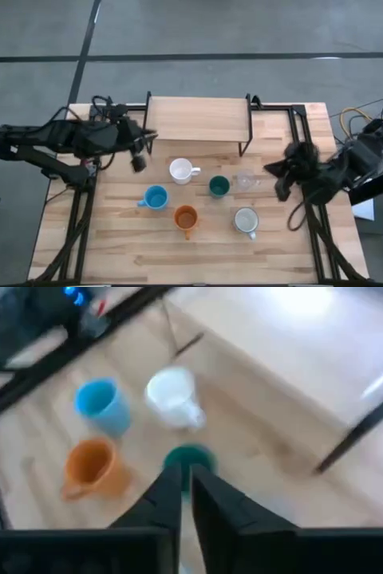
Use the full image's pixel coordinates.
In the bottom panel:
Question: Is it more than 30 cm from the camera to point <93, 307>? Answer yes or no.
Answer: Yes

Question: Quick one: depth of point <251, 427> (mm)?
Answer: 493 mm

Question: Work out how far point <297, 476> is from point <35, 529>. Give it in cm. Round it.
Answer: 47 cm

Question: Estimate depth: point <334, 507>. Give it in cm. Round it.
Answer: 41 cm

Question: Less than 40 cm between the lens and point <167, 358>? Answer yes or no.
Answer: No

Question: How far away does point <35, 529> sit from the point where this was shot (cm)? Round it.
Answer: 45 cm

